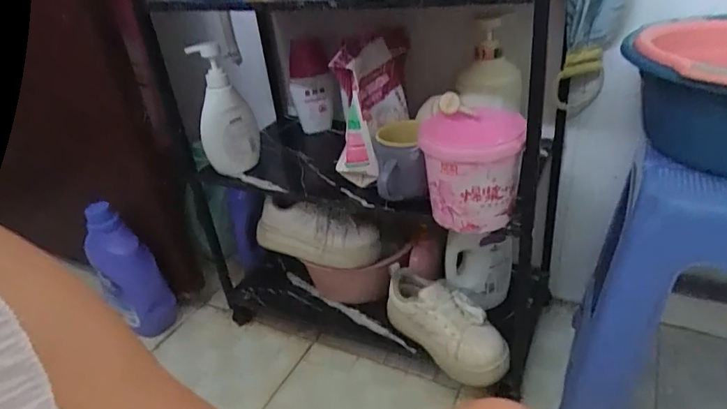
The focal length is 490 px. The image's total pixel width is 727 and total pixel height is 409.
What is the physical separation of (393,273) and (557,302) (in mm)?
359

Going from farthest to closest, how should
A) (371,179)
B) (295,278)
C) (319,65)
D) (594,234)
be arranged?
(295,278) > (594,234) > (319,65) > (371,179)

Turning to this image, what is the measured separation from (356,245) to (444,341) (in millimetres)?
225

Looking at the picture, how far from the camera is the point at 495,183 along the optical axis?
608 mm

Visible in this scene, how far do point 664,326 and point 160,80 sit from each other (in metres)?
1.021

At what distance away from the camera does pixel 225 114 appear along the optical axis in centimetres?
80.8

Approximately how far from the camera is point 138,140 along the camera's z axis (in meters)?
0.911

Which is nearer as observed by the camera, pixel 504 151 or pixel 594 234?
pixel 504 151

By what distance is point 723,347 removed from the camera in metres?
0.894

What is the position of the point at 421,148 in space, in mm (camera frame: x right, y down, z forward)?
(75, -73, 640)

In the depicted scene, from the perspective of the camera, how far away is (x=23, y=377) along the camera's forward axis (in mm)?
186

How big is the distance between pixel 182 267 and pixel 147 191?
0.238 m

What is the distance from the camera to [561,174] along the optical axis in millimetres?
932

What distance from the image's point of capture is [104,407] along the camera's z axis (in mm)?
236

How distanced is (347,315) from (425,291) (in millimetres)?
209

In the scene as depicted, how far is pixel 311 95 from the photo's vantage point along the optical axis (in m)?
0.923

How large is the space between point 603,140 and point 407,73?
13.67 inches

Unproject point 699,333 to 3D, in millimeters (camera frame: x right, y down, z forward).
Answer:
(625, 239, 919)

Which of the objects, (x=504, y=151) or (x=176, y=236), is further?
(x=176, y=236)

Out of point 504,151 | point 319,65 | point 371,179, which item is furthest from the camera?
point 319,65

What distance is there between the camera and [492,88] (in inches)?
30.23

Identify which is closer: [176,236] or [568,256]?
[568,256]

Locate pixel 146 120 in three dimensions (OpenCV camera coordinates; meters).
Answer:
(-0.386, -0.149, 0.879)
